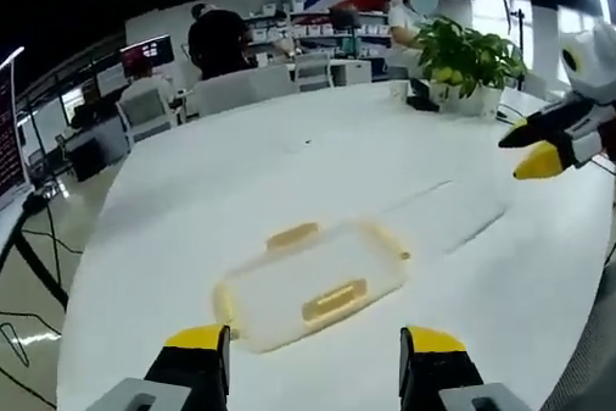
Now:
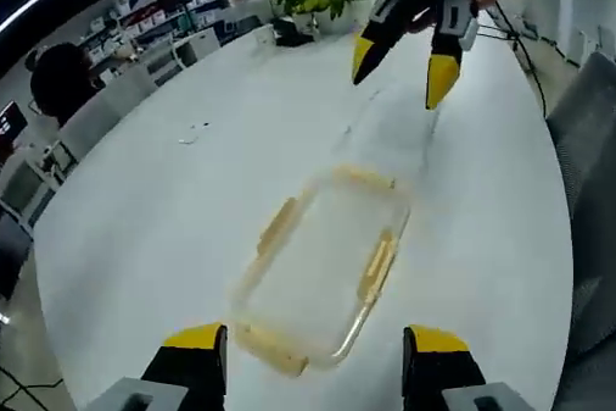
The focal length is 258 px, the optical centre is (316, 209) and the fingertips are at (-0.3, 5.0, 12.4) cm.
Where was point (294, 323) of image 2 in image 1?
[254, 308]
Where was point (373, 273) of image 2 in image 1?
[323, 304]
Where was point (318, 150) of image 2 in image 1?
[376, 202]
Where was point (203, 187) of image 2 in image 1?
[274, 187]
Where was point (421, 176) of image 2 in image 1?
[440, 259]
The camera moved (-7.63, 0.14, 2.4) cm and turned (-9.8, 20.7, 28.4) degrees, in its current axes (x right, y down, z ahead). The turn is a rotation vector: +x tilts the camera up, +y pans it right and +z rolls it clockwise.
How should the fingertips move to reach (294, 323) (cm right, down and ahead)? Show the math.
Match in image 1: (254, 308)
Lens distortion: small
Without the rotation = (254, 308) rotated by (9.8, -20.7, -28.4) degrees = (205, 312)
Disparity in x = 205 − 294 = -89 px
Pixels from centre = 205 − 316 = -111 px
Depth = (focal length × move right − pixels from centre × move ahead) / disparity = (258 × (-7.63) − (-111) × 2.4) / (-89) = (-1968.54 − (-266.4)) / (-89) = -1702.14 / (-89) = 19.1 cm
Right of the camera ≈ -1.7 cm
Down from the camera ≈ 9.0 cm
From the fingertips = (right, down, depth) − fingertips = (-1.7, 9.0, 19.1) − (-0.3, 5.0, 12.4) = (-1.4, 4.0, 6.7) cm
If I closed now, would that point be between the fingertips? no
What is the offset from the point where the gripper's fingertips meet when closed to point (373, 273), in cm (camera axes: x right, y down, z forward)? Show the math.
Match in image 1: (323, 304)
Lens distortion: small
Without the rotation = (323, 304) rotated by (9.8, -20.7, -28.4) degrees = (266, 268)
Disparity in x = 266 − 373 = -107 px
Pixels from centre = 266 − 316 = -50 px
Depth = (focal length × move right − pixels from centre × move ahead) / disparity = (258 × (-7.63) − (-50) × 2.4) / (-107) = (-1968.54 − (-120)) / (-107) = -1848.54 / (-107) = 17.3 cm
Right of the camera ≈ 4.0 cm
Down from the camera ≈ 4.5 cm
From the fingertips = (right, down, depth) − fingertips = (4.0, 4.5, 17.3) − (-0.3, 5.0, 12.4) = (4.3, -0.5, 4.9) cm
If I closed now, would that point be between the fingertips? no
